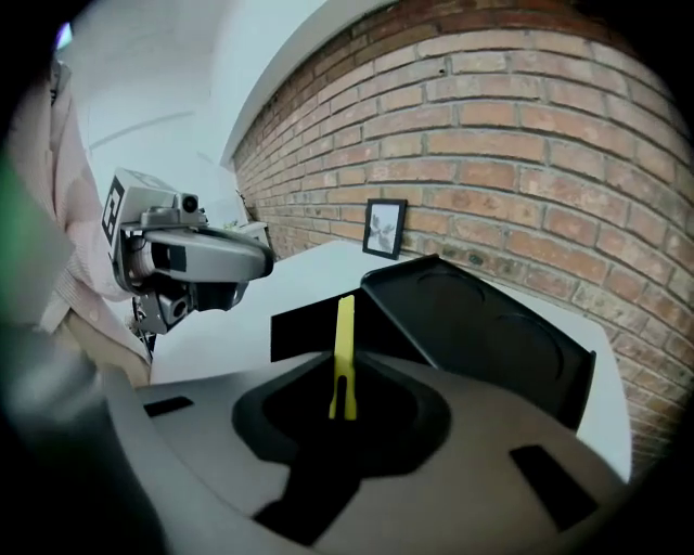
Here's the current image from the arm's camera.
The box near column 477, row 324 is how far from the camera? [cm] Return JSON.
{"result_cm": 13}
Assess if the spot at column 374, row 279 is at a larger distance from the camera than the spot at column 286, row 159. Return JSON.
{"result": false}
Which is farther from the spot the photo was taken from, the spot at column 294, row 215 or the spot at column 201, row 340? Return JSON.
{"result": "spot at column 294, row 215"}
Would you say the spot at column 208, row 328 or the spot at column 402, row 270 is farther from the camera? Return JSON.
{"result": "spot at column 208, row 328"}
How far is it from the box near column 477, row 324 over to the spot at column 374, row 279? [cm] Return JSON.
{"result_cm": 13}
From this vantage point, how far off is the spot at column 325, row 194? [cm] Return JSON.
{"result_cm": 56}
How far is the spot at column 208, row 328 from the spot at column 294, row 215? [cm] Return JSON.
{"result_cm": 66}
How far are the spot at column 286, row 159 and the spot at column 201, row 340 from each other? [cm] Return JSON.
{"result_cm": 78}
